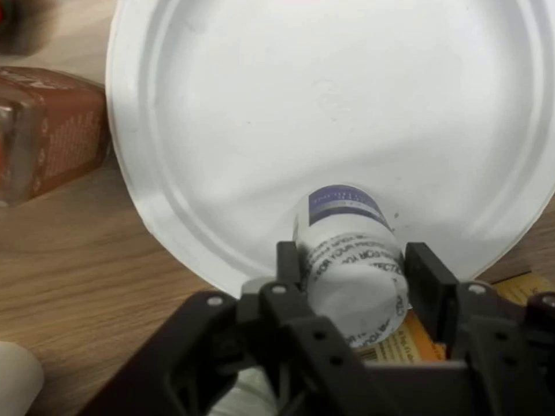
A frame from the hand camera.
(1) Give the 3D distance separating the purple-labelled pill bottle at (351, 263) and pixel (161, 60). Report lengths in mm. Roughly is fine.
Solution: About 130 mm
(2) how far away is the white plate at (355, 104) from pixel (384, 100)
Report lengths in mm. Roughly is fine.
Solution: About 14 mm
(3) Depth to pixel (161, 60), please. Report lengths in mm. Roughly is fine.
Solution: About 199 mm
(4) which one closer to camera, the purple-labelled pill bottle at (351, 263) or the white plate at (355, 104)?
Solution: The purple-labelled pill bottle
